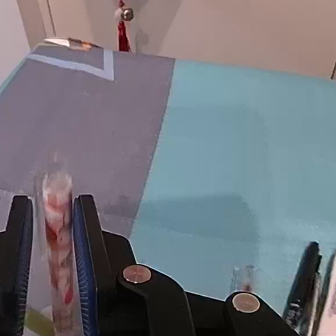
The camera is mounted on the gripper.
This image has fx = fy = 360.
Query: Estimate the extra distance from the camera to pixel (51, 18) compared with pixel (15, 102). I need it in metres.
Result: 0.276
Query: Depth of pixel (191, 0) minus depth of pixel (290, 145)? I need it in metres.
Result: 0.218
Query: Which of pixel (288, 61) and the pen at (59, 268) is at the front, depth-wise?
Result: pen at (59, 268)
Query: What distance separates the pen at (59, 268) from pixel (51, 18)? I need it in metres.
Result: 0.601
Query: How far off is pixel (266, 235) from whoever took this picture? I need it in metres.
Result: 0.249
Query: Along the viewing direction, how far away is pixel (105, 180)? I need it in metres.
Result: 0.273
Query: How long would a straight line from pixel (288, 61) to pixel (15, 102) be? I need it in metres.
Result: 0.447
